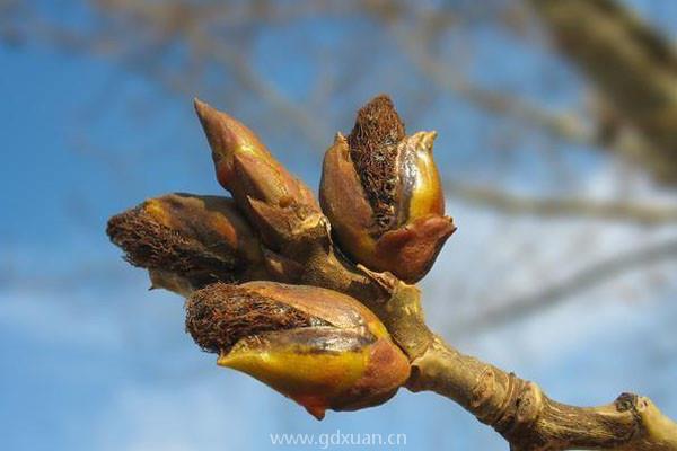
- Can you tell how far the shiny glossy bud @ (299, 343) is from the camera? Give it in cm. Round it.
= 9
- Confirm or deny: the shiny glossy bud @ (299, 343) is wider than 2 cm. (yes/no)
= No
